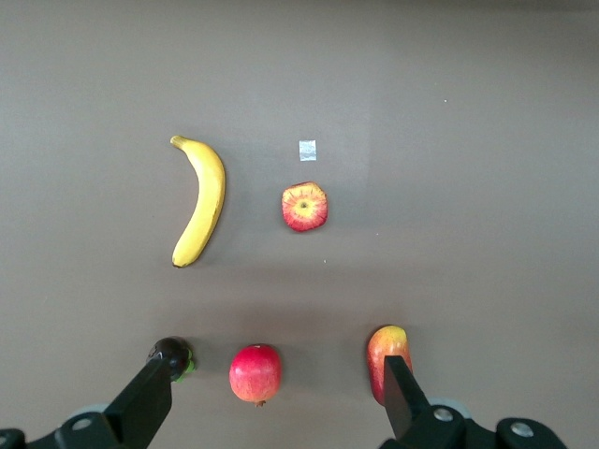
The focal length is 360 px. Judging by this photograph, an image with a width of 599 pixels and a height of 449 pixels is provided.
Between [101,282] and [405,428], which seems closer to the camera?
[405,428]

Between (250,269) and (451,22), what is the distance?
46.8 centimetres

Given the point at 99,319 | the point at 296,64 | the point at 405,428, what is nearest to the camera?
the point at 405,428

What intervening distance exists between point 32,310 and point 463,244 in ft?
2.21

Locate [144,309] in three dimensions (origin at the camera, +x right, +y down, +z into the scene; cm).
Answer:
(-24.4, 12.5, 55.8)

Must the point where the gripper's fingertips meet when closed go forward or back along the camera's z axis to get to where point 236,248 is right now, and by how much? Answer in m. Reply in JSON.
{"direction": "forward", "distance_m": 0.386}

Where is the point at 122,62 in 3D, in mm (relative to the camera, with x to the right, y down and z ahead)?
(-262, -242, 524)

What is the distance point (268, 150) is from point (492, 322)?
43.6 centimetres

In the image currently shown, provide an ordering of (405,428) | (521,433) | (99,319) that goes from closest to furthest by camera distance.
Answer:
(521,433) → (405,428) → (99,319)

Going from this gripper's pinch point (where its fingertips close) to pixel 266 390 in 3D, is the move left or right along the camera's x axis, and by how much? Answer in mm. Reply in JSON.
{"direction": "left", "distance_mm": 41}

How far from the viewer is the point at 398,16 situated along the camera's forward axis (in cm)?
52.0

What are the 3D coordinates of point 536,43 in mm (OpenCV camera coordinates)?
(342, -271, 525)

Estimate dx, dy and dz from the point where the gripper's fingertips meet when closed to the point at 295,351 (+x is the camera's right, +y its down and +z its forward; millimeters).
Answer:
(-1, 129, 401)

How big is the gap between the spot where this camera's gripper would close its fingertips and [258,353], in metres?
0.38

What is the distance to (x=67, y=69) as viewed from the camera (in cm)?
52.4

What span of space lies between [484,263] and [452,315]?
0.09 meters

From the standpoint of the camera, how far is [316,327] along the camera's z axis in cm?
56.2

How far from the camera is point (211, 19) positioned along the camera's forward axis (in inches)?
20.42

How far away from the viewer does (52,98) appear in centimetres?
52.8

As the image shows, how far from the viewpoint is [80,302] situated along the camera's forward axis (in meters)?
0.56

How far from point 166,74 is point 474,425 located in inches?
22.21

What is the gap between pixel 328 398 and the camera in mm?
573

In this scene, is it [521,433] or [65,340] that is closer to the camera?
[521,433]

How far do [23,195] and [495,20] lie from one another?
744mm

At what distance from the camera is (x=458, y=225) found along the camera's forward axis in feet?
1.80

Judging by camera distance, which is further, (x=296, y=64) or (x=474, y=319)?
(x=474, y=319)

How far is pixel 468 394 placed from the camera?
57.3 cm
